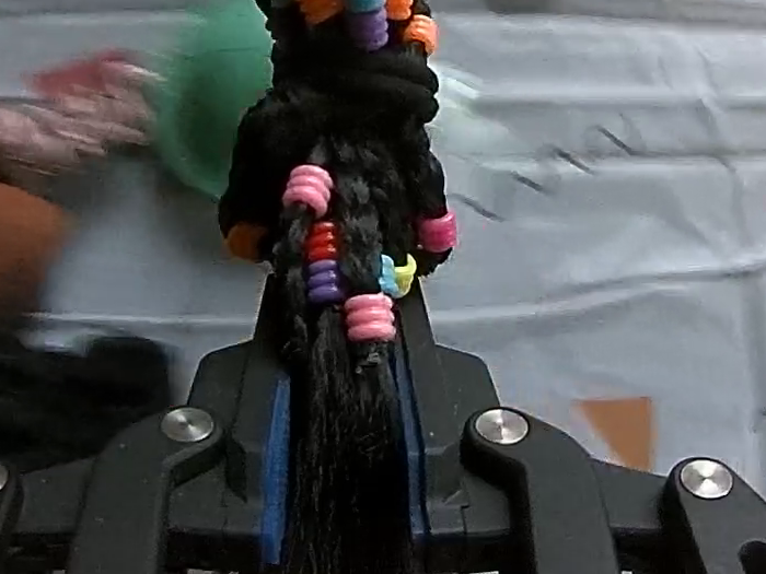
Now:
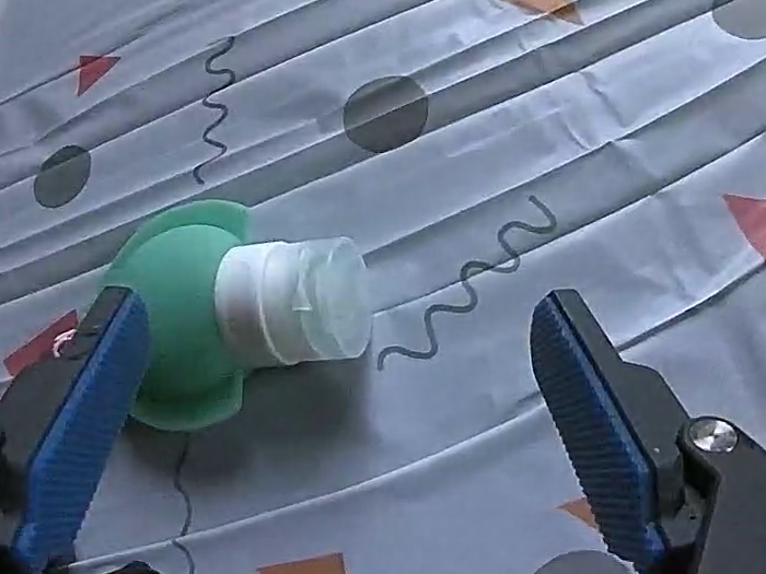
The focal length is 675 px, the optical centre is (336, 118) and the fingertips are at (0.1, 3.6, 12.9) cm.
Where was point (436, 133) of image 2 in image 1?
[554, 22]
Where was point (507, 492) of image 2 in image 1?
[533, 368]
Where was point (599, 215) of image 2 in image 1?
[673, 155]
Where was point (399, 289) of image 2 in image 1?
[485, 144]
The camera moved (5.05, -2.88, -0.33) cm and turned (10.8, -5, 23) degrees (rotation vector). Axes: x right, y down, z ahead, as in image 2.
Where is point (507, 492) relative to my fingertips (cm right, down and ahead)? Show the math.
In image 1: (533, 368)
Lens distortion: large, but it mostly cancels out here
With the camera's turn undone = (533, 368) rotated by (-10.8, 5, -23) degrees = (737, 409)
Parallax in x = 737 − 507 = 230 px
Pixels from centre = 737 − 336 = 401 px
Depth = (focal length × move right − pixels from centre × move ahead) / parallax = (675 × 5.05 − 401 × (-0.33)) / 230 = (3408.75 − (-132.33)) / 230 = 3541.08 / 230 = 15.4 cm
Right of the camera ≈ 4.5 cm
Down from the camera ≈ 9.9 cm
From the fingertips = (right, down, depth) − fingertips = (4.5, 9.9, 15.4) − (0.1, 3.6, 12.9) = (4.4, 6.3, 2.5) cm
Between the fingers? no
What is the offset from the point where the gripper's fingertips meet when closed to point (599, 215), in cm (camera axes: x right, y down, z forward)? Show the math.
In image 1: (673, 155)
Lens distortion: too large to triangulate
Estimated depth ≈ 19.0 cm
Right of the camera ≈ 7.9 cm
Down from the camera ≈ 2.9 cm
From the fingertips = (right, down, depth) − fingertips = (7.9, 2.9, 19.0) − (0.1, 3.6, 12.9) = (7.8, -0.7, 6.1) cm
Between the fingers? no
